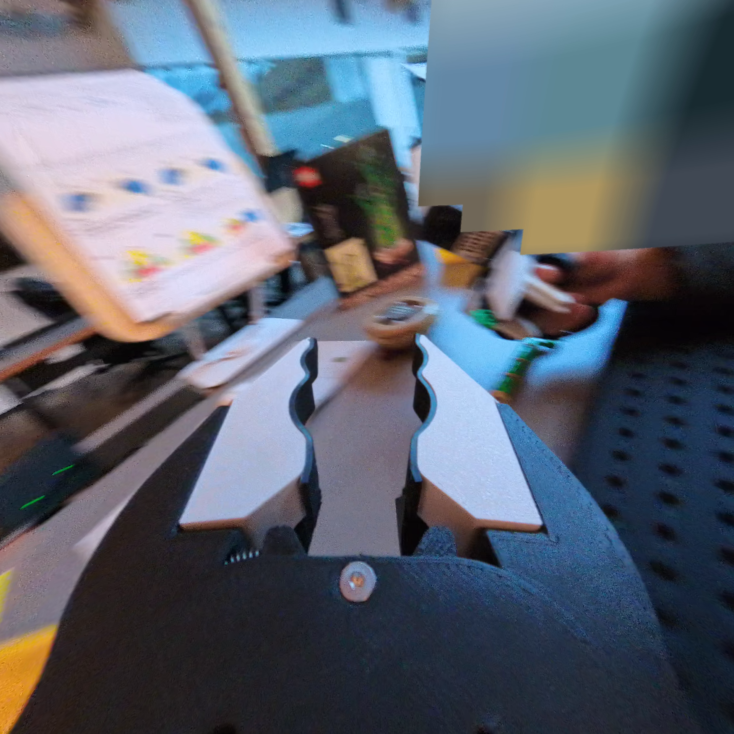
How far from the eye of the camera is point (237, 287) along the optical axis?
0.521 metres

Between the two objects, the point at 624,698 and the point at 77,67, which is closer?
the point at 624,698

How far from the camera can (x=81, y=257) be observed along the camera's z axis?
0.417m

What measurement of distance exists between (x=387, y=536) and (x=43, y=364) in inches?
67.89

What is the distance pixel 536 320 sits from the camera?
278 millimetres

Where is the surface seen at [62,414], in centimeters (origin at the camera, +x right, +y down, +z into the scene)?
(-273.4, 42.3, 276.1)

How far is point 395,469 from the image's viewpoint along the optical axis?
27.9 cm

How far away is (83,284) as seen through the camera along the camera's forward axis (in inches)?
16.41

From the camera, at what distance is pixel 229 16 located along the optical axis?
364.2 centimetres

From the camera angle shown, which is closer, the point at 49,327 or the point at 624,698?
the point at 624,698

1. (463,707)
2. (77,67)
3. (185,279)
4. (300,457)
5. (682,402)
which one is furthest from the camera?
(77,67)

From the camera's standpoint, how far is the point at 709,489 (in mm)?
175

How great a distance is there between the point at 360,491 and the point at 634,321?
311 millimetres

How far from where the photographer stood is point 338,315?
62.0cm

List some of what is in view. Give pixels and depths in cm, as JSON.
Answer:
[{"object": "open booklet", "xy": [254, 353], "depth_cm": 59.1}, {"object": "stand", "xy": [131, 198], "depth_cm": 45.7}, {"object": "wooden pot", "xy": [401, 322], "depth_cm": 39.6}, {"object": "black perforated mat", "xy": [655, 437], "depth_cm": 20.7}]

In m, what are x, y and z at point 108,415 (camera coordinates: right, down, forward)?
(-2.021, 0.379, 2.410)

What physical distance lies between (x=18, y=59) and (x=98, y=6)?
0.913 metres

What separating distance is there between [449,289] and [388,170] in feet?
0.767
